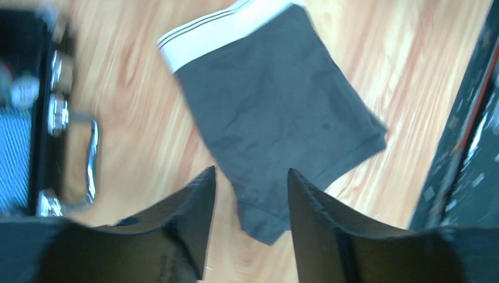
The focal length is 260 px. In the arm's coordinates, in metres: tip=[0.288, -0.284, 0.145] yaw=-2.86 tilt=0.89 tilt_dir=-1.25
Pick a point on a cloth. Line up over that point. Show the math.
Cloth: at (283, 117)
Where the gripper would land: (257, 160)
Offset right in the picture ≈ 0.028 m
Offset up in the picture ≈ 0.046 m
Picture right, in the arm's axes = (cos(yaw), sin(yaw)) = (cos(-2.86), sin(-2.86)) = (-0.961, -0.278)
Picture up, in the arm's axes = (-sin(yaw), cos(yaw)) = (0.278, -0.961)
Move = offset right × picture right + offset up × picture up = 0.028 × (-0.961, -0.278) + 0.046 × (0.278, -0.961) = (-0.014, -0.052) m
Goal = tip + move = (0.288, -0.284) + (-0.014, -0.052) = (0.274, -0.336) m
Length of the move = √((-0.014)² + (-0.052)²) = 0.054 m
Lined up before the move (within 0.02 m)? 0.054 ≥ 0.02, so no
